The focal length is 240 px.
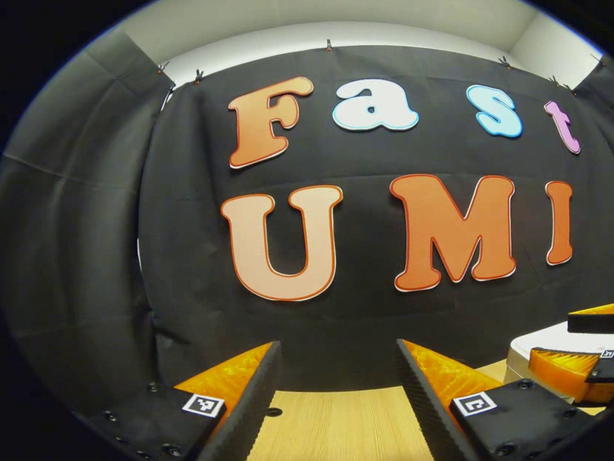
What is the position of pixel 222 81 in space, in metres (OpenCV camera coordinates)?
(-0.319, -0.601, 0.644)

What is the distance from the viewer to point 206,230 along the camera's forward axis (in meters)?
0.590

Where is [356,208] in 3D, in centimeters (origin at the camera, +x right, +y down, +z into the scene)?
(11.2, -5.8, 53.0)

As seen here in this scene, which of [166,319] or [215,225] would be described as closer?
[166,319]

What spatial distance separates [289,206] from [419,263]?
344 millimetres

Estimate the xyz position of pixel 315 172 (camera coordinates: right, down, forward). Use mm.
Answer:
(17, -158, 550)

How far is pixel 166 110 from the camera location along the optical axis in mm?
620

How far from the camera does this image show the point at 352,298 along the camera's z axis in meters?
0.524

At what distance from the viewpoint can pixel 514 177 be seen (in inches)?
18.62

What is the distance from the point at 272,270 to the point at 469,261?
49.1 cm

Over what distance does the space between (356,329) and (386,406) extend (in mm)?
297

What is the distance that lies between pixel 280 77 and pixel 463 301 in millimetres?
921

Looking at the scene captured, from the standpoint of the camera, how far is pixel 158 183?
0.549m

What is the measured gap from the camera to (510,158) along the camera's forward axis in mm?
478

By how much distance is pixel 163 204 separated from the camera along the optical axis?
0.542m

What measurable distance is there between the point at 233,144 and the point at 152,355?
0.663 m

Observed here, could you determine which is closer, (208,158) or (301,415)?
(301,415)

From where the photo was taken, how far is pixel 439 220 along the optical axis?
1.635 feet

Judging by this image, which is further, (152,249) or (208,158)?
(208,158)

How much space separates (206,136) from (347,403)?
993mm

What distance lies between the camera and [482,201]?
1.587 feet
